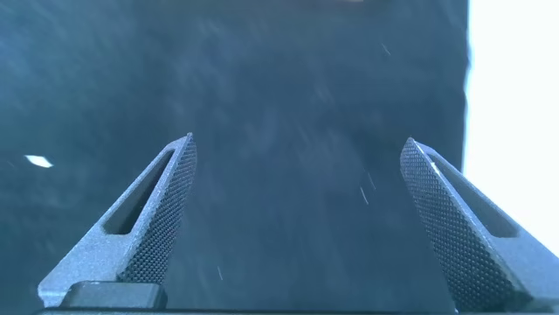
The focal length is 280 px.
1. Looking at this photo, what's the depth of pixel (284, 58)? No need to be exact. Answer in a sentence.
In this image, the depth of pixel (284, 58) is roughly 0.35 meters.
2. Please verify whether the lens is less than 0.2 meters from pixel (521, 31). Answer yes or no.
no
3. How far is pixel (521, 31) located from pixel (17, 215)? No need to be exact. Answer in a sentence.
The direct distance between pixel (521, 31) and pixel (17, 215) works out to 0.66 meters.
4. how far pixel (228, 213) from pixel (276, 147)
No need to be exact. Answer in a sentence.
Pixel (276, 147) lies at a distance from pixel (228, 213) of about 0.09 meters.
